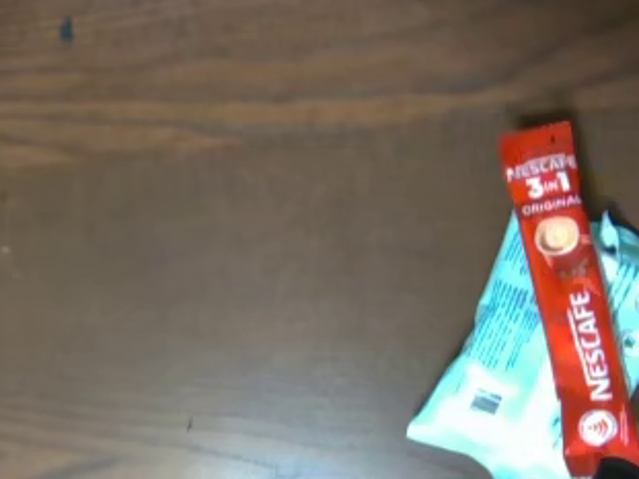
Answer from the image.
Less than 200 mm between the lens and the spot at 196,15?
No.

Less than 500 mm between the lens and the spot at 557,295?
Yes.

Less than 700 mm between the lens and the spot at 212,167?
Yes.

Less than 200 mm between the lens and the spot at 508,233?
No.

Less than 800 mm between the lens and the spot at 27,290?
Yes.

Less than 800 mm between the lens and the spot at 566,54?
Yes.

